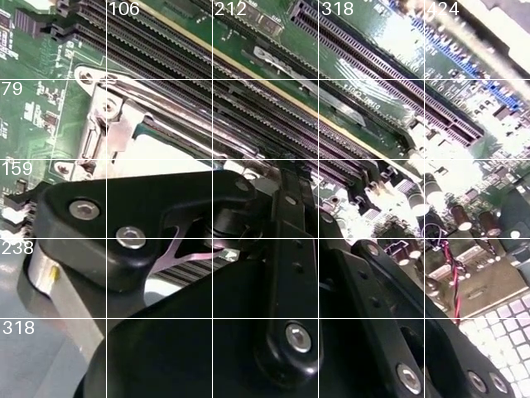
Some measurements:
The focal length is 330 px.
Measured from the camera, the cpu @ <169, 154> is 14.7 cm away.
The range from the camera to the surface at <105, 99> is 13.4 cm.
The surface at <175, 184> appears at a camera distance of 9.6 cm.
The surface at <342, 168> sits 15.6 cm from the camera.
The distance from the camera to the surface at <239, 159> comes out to 15.3 cm.
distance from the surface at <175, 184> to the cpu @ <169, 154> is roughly 5.6 cm
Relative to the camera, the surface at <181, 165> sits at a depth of 15.3 cm.
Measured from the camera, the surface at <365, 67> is 11.6 cm away.
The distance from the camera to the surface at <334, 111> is 12.3 cm.
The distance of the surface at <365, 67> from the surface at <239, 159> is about 6.7 cm.
